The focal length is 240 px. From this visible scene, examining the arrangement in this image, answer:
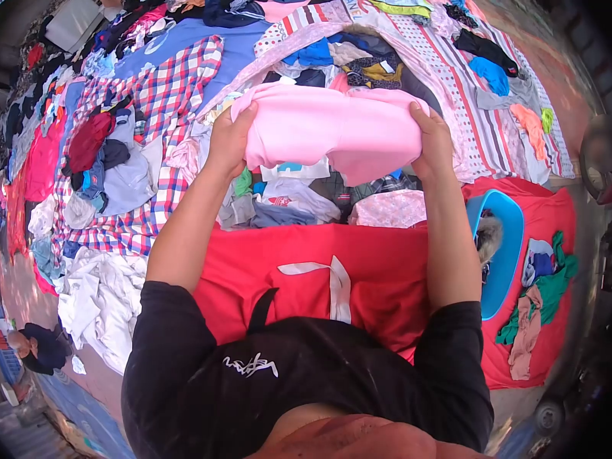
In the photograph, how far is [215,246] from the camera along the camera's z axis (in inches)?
18.44

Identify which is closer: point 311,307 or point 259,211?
point 311,307

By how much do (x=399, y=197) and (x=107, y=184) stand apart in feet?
4.481

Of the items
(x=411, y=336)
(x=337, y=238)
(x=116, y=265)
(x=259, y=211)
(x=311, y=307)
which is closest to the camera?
(x=411, y=336)

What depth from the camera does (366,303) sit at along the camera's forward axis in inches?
18.89

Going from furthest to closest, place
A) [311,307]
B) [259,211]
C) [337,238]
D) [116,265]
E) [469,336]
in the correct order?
[116,265] → [259,211] → [337,238] → [311,307] → [469,336]

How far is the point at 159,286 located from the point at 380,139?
42.8cm

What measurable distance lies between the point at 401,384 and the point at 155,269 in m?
0.409

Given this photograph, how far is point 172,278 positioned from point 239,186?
58.6 centimetres

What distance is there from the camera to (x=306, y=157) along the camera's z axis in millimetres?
353

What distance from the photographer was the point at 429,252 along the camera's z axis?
364 mm

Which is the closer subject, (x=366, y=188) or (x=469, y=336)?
(x=469, y=336)

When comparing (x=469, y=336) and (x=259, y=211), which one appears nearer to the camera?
(x=469, y=336)

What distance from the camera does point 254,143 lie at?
1.105 ft

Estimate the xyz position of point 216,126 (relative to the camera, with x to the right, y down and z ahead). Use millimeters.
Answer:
(-142, -167, 333)

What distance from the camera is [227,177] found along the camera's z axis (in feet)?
1.142

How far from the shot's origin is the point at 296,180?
30.11 inches

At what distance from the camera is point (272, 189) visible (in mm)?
807

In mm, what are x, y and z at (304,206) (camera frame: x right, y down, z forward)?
(-5, -77, 790)

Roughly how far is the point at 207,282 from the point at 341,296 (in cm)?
29.7

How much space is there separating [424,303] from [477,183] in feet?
2.332

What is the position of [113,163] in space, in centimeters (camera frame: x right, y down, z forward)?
(-96.4, -32.5, 85.0)

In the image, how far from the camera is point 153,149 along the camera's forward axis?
0.933 meters
